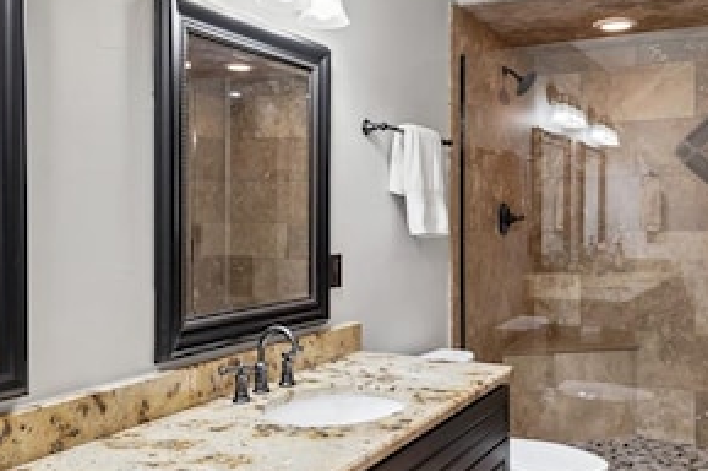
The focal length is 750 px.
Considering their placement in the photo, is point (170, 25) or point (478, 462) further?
point (478, 462)

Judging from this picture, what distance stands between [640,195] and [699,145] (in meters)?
0.39

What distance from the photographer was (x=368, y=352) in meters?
2.64

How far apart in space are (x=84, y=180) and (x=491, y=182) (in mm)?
2313

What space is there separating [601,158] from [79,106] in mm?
2953

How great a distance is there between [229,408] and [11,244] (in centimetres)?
67

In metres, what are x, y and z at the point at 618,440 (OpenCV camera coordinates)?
(1.34, 1.04, 3.78)

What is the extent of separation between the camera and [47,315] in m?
1.52

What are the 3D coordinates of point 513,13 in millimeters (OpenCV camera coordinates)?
(728, -1010, 3408)

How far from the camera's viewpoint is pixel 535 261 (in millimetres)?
3847

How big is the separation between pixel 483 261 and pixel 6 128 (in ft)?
8.04

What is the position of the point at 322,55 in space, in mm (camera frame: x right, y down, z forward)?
(-97, -561, 2342)

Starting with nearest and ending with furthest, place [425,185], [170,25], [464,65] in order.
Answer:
[170,25], [425,185], [464,65]

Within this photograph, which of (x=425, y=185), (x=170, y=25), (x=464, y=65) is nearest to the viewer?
(x=170, y=25)

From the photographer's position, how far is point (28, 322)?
4.82 feet

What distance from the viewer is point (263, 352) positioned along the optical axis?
199cm

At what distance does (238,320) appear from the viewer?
6.63 feet

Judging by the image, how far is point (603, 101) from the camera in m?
3.86

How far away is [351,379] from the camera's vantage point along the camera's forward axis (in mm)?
2163

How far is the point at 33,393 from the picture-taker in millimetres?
1491

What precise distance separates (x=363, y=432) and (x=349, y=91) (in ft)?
4.24

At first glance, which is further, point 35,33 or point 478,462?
point 478,462

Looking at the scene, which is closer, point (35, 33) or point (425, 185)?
point (35, 33)
